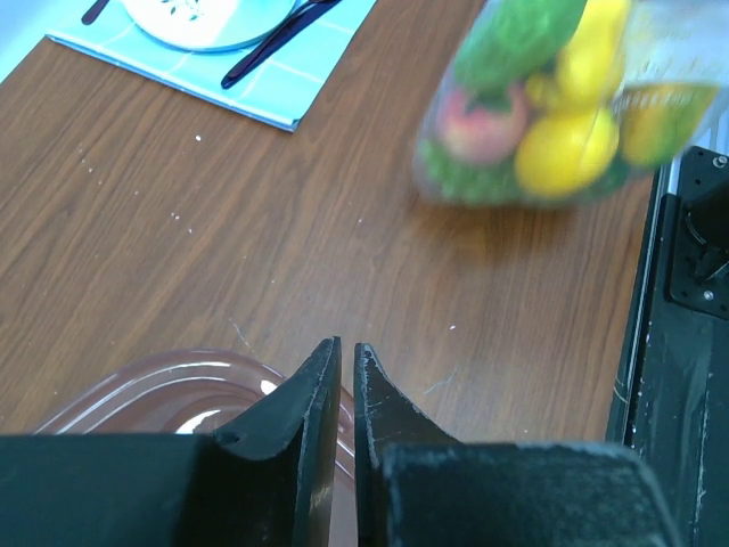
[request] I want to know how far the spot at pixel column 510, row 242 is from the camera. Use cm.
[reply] 45.6 centimetres.
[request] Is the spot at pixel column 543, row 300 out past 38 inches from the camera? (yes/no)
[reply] No.
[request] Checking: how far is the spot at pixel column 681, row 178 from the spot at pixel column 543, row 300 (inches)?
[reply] 9.2 inches.
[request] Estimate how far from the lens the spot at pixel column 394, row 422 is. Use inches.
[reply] 3.2 inches.
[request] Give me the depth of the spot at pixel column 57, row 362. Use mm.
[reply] 382 millimetres.
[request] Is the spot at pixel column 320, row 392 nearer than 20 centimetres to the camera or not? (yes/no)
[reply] Yes.
